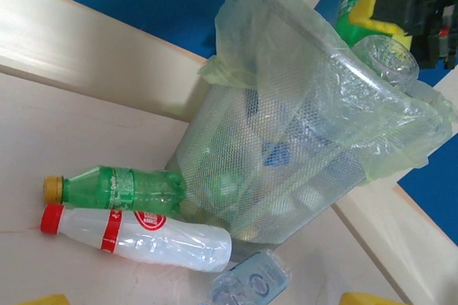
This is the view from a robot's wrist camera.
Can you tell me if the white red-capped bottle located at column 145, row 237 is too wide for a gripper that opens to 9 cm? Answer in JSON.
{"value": false}
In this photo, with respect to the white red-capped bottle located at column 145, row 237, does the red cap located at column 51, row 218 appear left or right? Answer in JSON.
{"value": "left"}
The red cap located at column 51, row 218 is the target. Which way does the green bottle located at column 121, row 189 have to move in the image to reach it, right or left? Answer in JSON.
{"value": "left"}
